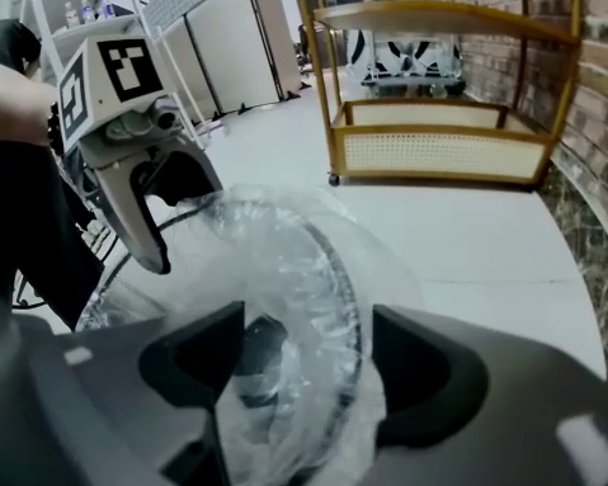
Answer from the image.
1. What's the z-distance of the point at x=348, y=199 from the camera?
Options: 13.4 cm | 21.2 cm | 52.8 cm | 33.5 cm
52.8 cm
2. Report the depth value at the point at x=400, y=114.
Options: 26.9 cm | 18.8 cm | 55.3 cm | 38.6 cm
55.3 cm
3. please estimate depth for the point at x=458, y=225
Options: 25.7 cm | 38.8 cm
38.8 cm
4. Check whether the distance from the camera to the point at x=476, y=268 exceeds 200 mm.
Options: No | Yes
Yes
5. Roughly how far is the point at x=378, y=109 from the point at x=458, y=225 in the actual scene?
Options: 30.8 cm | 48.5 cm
48.5 cm
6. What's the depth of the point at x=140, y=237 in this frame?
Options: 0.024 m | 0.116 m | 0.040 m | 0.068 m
0.116 m
